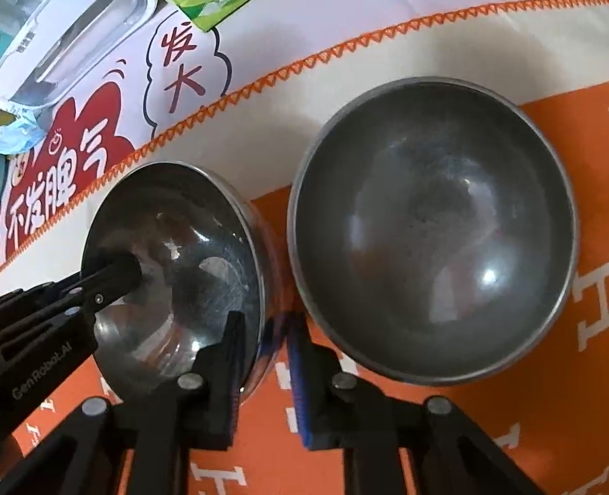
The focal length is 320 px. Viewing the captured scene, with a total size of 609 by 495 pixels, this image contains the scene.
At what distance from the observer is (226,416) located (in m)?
0.069

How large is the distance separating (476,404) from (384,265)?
99mm

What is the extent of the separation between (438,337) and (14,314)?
0.673 ft

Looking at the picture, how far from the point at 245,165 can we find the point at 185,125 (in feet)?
0.217

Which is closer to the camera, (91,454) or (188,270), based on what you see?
(91,454)

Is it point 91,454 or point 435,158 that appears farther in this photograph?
point 435,158

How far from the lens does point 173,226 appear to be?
0.156m

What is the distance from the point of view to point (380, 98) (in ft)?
0.349

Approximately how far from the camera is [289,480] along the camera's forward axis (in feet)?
0.528

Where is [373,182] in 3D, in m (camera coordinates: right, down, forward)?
(0.027, -0.025, 0.120)

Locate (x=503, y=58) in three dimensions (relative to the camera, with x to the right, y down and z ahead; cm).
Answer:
(12.9, -11.4, 14.1)

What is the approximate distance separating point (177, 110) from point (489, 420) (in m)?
0.295

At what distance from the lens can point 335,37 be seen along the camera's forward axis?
177 millimetres

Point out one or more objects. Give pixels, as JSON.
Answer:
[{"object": "white-lidded clear container", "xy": [21, 1]}]

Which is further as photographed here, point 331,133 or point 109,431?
point 331,133

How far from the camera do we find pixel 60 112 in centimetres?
28.6

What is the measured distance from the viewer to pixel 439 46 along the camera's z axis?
6.08 inches

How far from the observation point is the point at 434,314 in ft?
0.365
